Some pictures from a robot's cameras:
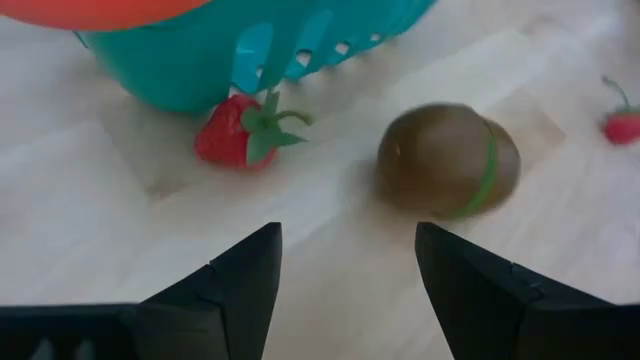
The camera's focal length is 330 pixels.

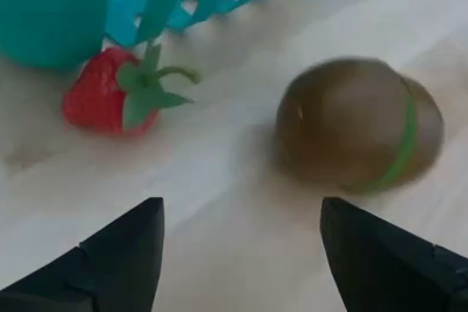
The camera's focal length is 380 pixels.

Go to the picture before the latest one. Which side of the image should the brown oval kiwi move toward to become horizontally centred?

left

